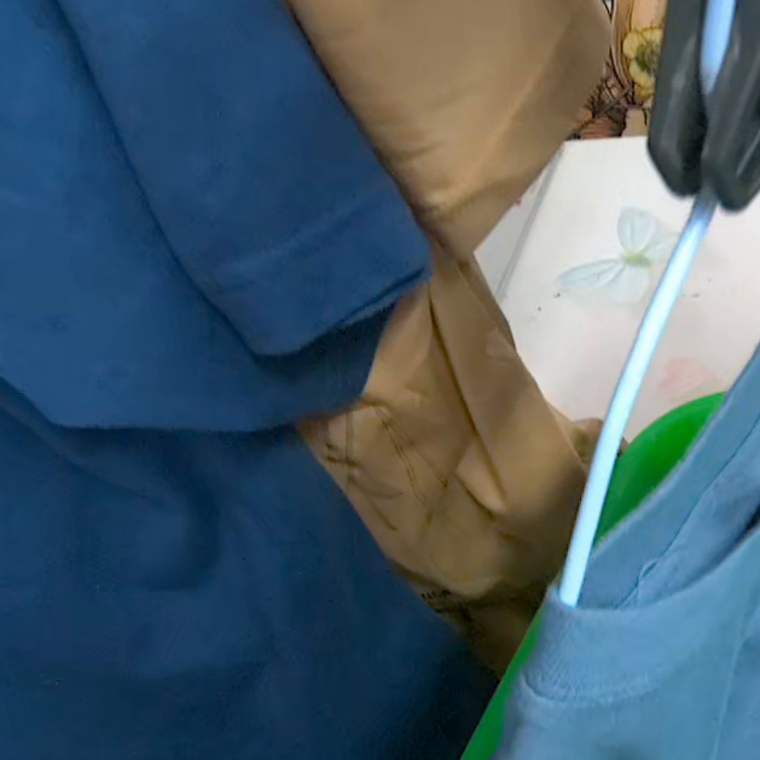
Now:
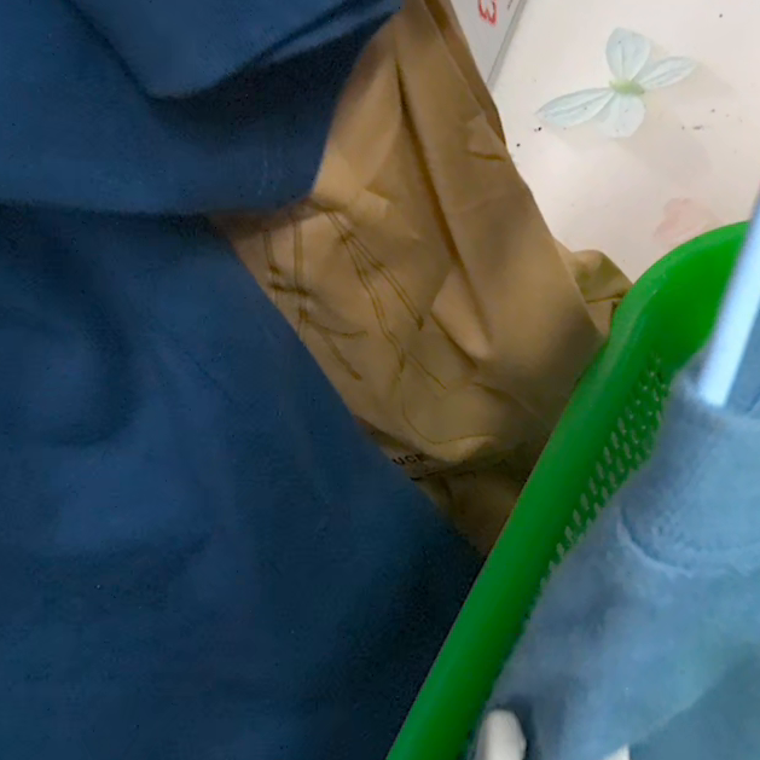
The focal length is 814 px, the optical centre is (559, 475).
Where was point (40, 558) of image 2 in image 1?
[131, 681]
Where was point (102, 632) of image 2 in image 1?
[174, 744]
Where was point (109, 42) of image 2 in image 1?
[228, 322]
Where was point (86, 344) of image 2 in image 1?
[184, 513]
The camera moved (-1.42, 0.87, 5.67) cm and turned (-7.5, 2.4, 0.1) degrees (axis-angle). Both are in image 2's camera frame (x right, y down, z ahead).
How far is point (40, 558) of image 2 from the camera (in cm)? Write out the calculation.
Same point in image 1: (131, 681)
Lens distortion: small, but non-square pixels can throw off triangulation
Depth by eye ≈ 25.2 cm
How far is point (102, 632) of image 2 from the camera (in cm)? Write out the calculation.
Same point in image 1: (174, 744)
Lens distortion: small, but non-square pixels can throw off triangulation
Depth by eye ≈ 27.5 cm
